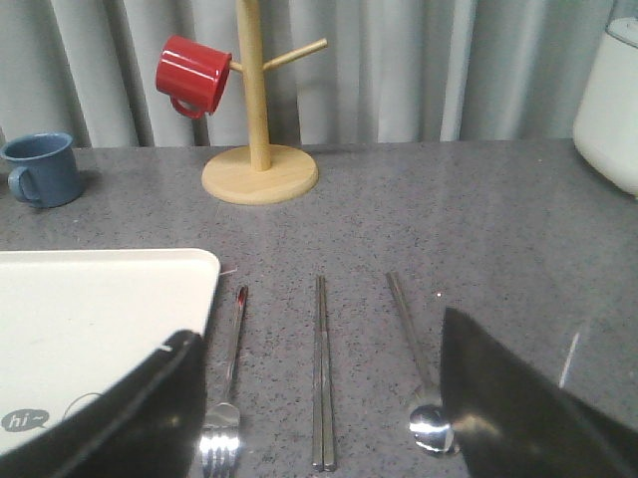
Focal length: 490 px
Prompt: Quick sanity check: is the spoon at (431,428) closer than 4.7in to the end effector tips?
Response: Nope.

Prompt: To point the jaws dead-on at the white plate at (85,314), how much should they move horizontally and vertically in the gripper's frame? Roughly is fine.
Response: It's 20cm left and 15cm down.

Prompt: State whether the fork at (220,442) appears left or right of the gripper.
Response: Easy: left.

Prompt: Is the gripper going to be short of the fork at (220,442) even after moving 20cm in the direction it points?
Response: Nope.

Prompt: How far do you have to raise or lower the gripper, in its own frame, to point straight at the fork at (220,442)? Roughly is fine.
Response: Move 17cm down.

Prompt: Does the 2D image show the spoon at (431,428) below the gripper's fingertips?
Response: Yep.

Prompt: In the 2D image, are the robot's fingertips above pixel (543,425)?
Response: Yep.

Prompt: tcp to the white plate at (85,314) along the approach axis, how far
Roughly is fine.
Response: 27cm ahead.

